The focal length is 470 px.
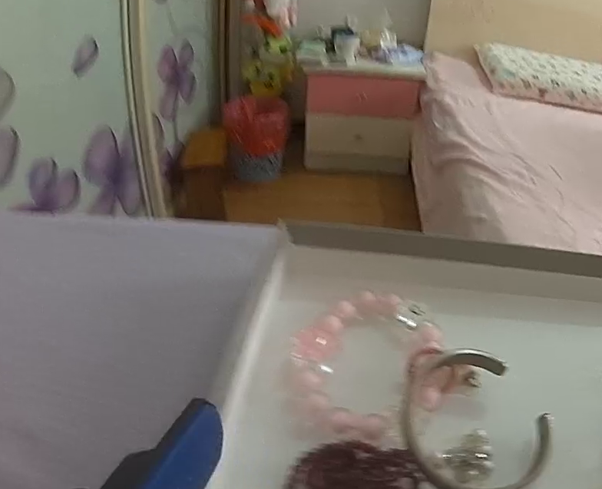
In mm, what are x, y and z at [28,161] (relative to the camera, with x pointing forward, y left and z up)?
(874, 592, 178)

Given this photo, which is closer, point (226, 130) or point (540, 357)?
point (540, 357)

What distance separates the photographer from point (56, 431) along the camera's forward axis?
0.19 meters

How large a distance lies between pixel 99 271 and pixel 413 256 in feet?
0.64

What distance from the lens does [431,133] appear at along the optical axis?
4.750 ft

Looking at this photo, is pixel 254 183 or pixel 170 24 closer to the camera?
pixel 170 24

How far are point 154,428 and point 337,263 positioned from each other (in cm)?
13.0

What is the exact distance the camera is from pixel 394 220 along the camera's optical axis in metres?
1.65

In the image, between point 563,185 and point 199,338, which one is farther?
point 563,185

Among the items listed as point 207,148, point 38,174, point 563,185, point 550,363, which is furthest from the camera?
point 207,148

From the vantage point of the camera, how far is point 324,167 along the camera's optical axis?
1957 mm

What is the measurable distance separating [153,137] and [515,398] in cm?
141.2

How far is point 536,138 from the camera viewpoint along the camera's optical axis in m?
1.22

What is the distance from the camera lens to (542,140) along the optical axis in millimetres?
1220

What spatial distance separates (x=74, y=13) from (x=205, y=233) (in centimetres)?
95.8

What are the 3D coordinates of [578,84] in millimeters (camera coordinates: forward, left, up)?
(1454, -988, 619)

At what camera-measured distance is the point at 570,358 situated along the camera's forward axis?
0.21 metres

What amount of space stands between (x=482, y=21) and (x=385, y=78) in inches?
21.48

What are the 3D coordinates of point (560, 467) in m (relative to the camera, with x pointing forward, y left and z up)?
(0.161, -0.106, -0.096)

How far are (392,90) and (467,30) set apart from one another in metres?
0.48

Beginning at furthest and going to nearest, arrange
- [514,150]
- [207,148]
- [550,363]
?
[207,148]
[514,150]
[550,363]

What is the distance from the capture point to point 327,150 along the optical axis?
1907mm

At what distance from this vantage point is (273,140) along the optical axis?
70.32 inches
